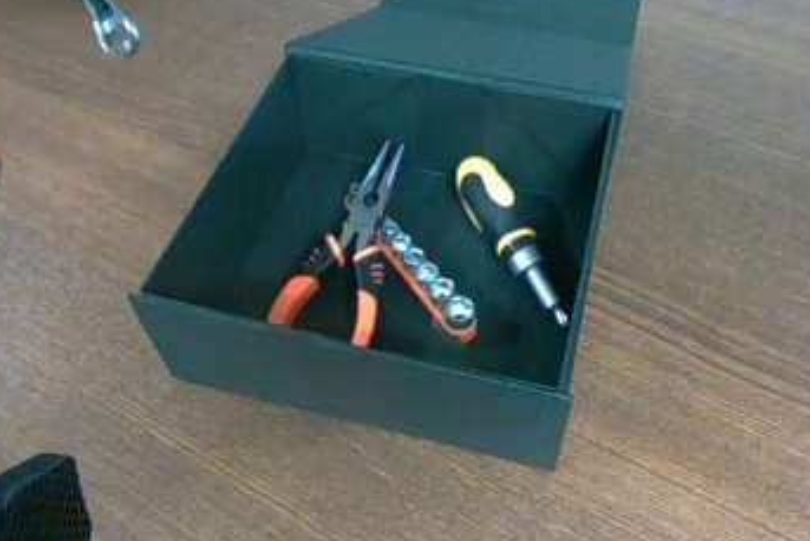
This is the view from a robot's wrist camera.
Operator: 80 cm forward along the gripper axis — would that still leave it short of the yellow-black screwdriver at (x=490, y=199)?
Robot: no
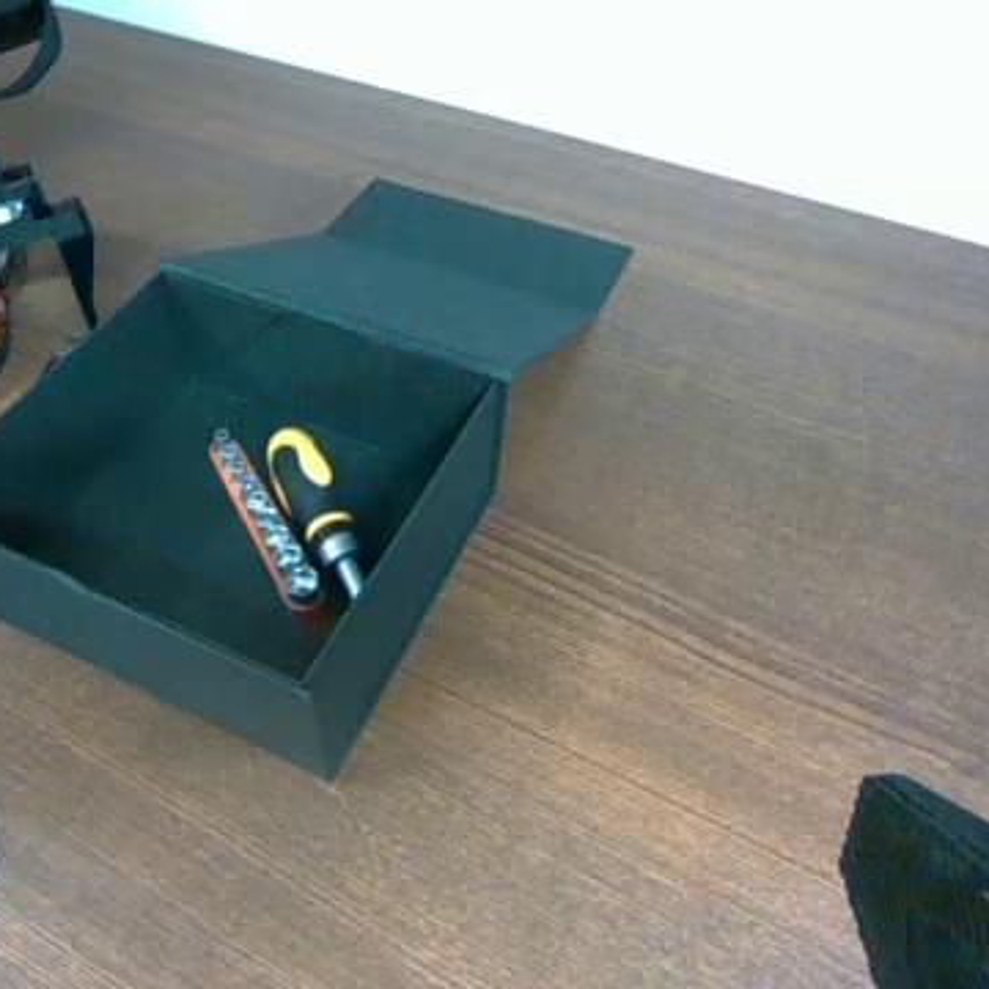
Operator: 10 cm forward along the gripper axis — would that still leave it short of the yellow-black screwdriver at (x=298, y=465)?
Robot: yes
